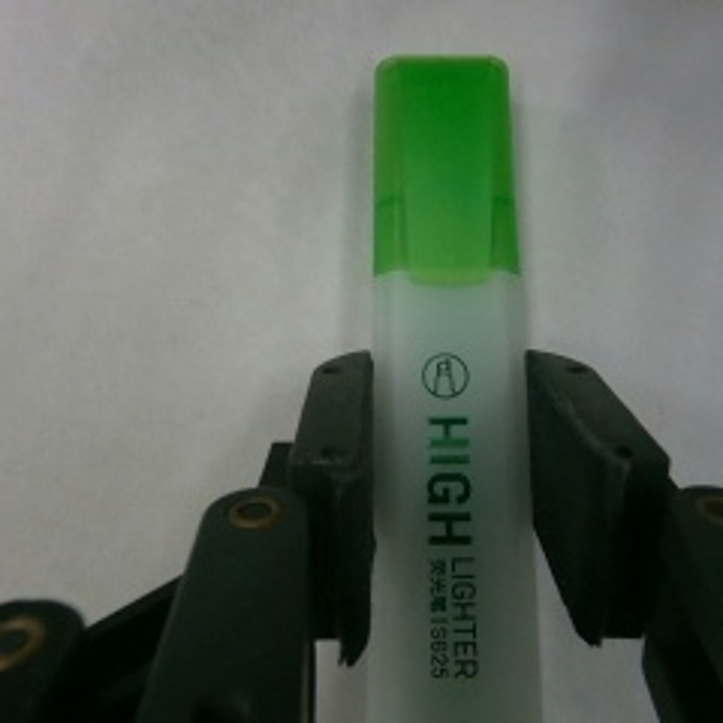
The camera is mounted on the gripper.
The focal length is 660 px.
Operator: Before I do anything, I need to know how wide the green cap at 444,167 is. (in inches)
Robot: Around 0.8 inches across.
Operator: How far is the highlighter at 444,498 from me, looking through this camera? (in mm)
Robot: 84 millimetres from the camera.
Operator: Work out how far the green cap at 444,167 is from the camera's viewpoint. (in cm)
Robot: Looks like 9.8 centimetres.
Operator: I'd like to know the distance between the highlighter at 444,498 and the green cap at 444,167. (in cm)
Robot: That's roughly 4.9 centimetres.
